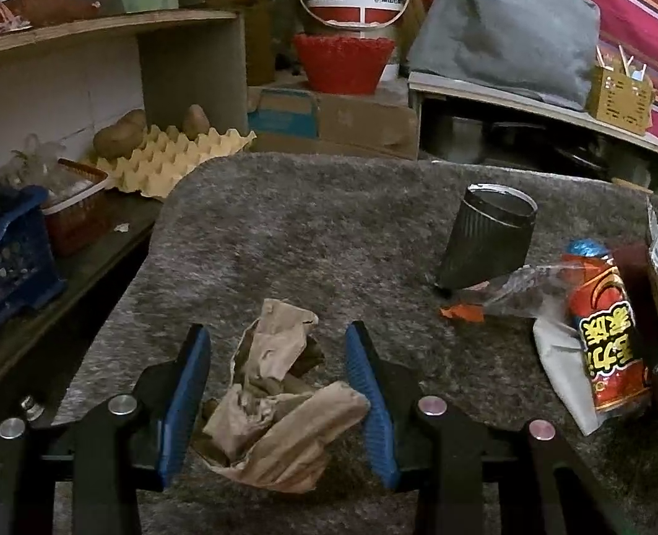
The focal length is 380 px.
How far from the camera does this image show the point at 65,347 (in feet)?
1.215

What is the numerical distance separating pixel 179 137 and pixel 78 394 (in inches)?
25.42

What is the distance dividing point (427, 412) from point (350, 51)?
77.6cm

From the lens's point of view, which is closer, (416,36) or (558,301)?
(558,301)

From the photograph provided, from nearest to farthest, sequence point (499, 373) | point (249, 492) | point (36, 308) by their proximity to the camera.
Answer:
point (249, 492)
point (499, 373)
point (36, 308)

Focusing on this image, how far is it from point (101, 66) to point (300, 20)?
556mm

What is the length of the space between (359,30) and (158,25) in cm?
54.4

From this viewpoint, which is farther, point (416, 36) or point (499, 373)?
point (416, 36)

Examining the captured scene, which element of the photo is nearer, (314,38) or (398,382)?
(398,382)

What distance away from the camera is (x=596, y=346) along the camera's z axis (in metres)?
0.201

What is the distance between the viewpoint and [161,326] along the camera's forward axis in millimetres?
229

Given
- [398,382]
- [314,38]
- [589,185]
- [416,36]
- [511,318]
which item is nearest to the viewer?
[398,382]

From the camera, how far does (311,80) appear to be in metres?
0.764

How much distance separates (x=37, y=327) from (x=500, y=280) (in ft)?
1.436

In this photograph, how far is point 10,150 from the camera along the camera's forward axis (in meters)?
0.437

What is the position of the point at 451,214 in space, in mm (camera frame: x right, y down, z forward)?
(124, -51, 370)

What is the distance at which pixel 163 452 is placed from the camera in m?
0.063

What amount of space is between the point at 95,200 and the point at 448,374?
18.52 inches

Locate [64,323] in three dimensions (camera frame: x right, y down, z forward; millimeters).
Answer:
(-303, 72, 365)

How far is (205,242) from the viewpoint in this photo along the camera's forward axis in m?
0.310

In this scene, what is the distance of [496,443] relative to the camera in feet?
0.236

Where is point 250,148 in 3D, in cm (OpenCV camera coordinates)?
(-16.3, -25.0, 76.9)

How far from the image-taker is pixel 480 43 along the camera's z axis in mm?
780
